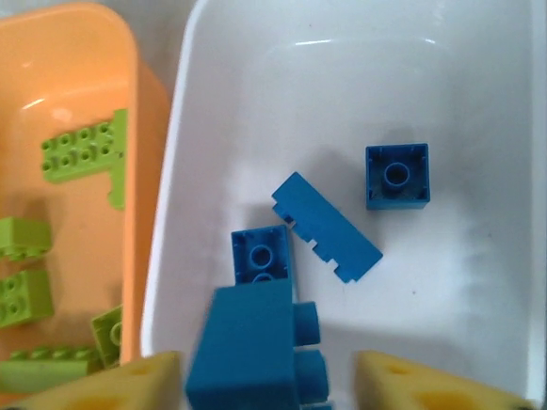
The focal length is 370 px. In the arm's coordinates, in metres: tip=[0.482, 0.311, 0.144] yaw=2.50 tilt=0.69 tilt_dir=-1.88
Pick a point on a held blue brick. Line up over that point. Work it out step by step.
Held blue brick: at (247, 367)
Where the gripper would land: (268, 369)
Error right in the image ≈ -0.001 m
Error up in the image ≈ 0.003 m
Image right, in the arm's axes = (cos(yaw), sin(yaw)) = (cos(2.50), sin(2.50)) = (-0.801, 0.598)
Image up, in the arm's axes = (-sin(yaw), cos(yaw)) = (-0.598, -0.801)
Move = error right · image right + error up · image up = -0.001 · (-0.801, 0.598) + 0.003 · (-0.598, -0.801) = (-0.001, -0.003) m
Goal = tip + move = (0.482, 0.311) + (-0.001, -0.003) = (0.481, 0.308) m
Distance to move = √((-0.001)² + (-0.003)²) = 0.003 m
Already lined up (within 0.02 m)? 0.003 < 0.02, so yes
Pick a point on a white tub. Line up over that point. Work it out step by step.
White tub: at (491, 113)
Where the gripper would land: (268, 369)
Error right in the image ≈ 0.089 m
Error up in the image ≈ 0.108 m
Image right, in the arm's axes = (cos(yaw), sin(yaw)) = (cos(2.50), sin(2.50)) = (-0.801, 0.598)
Image up, in the arm's axes = (-sin(yaw), cos(yaw)) = (-0.598, -0.801)
Move = error right · image right + error up · image up = 0.089 · (-0.801, 0.598) + 0.108 · (-0.598, -0.801) = (-0.136, -0.033) m
Goal = tip + move = (0.482, 0.311) + (-0.136, -0.033) = (0.346, 0.278) m
Distance to move = √((-0.136)² + (-0.033)²) = 0.140 m
Already lined up (within 0.02 m)? 0.140 ≥ 0.02, so no
